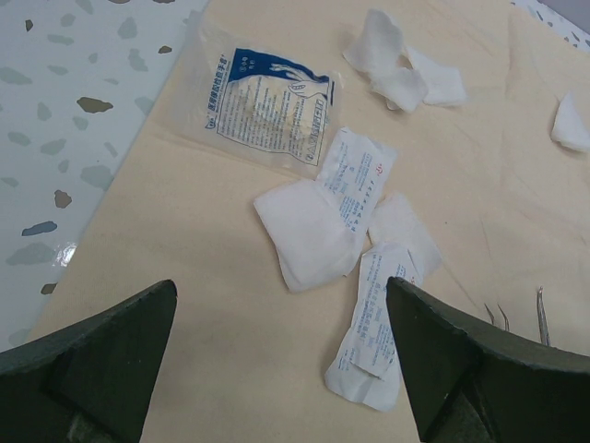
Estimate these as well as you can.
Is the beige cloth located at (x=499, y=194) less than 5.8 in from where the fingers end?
nope

